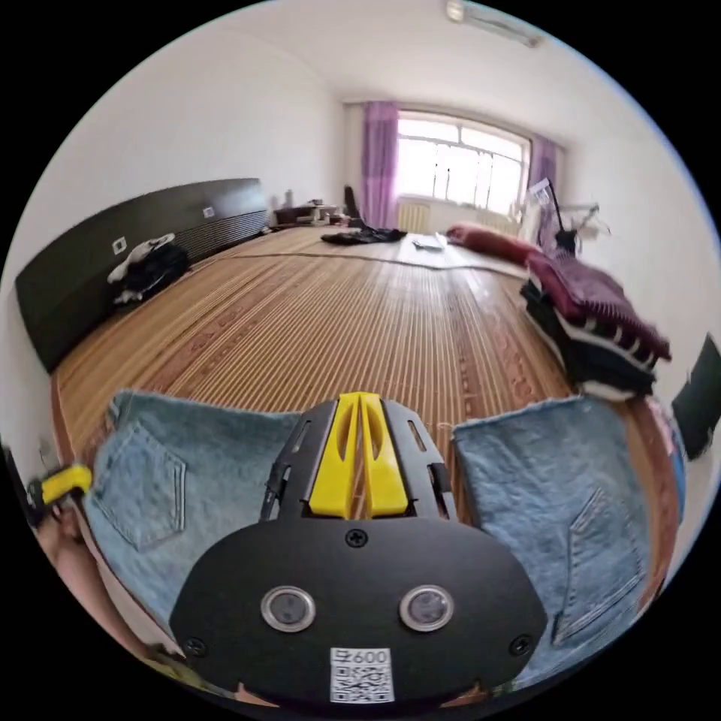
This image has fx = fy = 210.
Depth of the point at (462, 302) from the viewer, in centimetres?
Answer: I'd estimate 60.5 cm.
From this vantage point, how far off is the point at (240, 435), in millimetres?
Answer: Looks like 270 mm.
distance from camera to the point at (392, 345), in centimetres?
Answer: Maybe 46.2 cm.
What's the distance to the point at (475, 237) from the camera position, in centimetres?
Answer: Estimated at 111.0 cm.
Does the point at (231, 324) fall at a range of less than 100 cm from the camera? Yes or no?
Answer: yes
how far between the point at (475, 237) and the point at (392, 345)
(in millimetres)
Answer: I get 1230 mm.
